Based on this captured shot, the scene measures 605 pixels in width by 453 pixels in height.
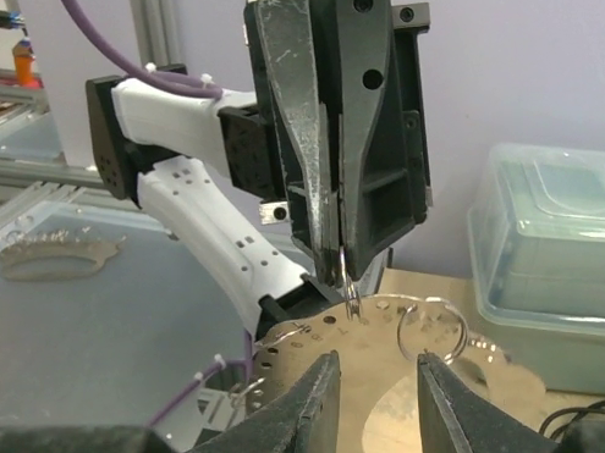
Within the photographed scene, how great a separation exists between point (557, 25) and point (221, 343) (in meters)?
0.52

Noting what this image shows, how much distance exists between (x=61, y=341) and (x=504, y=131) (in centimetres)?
57.4

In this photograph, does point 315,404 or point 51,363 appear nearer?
point 315,404

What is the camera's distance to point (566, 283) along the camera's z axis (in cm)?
46.5

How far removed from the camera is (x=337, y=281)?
0.17 meters

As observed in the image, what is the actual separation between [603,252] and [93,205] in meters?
0.74

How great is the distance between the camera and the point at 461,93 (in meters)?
0.63

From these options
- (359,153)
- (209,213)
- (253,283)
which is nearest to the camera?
(359,153)

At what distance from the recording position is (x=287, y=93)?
0.20 meters

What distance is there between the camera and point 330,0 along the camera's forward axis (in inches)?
8.48

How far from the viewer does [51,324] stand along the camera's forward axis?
2.172 ft

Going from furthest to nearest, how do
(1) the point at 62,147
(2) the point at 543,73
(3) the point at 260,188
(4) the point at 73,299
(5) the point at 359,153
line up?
(1) the point at 62,147 → (4) the point at 73,299 → (2) the point at 543,73 → (3) the point at 260,188 → (5) the point at 359,153

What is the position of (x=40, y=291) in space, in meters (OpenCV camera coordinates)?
(-0.322, 0.082, 0.716)

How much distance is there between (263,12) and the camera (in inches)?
8.48

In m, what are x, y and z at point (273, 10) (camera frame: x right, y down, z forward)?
(-0.011, -0.084, 0.215)

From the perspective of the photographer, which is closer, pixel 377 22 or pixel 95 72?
pixel 377 22

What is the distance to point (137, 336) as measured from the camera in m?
0.64

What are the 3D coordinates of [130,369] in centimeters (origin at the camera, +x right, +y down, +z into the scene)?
(-18.2, 15.5, 59.8)

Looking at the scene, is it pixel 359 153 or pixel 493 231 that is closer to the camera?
pixel 359 153

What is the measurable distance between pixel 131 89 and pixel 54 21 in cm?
53.0

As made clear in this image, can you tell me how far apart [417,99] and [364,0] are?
48mm

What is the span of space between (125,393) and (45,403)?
74 mm

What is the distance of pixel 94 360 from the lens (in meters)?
0.61
